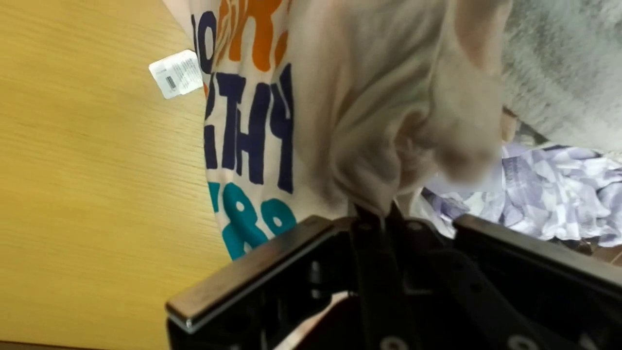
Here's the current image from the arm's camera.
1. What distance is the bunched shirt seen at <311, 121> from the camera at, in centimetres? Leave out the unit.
14.8
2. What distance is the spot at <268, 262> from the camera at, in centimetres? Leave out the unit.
10.3
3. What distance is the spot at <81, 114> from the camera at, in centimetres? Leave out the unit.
32.4
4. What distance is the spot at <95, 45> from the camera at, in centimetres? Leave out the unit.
30.2
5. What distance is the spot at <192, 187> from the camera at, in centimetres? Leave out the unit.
36.3
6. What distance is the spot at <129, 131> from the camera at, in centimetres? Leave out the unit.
33.4
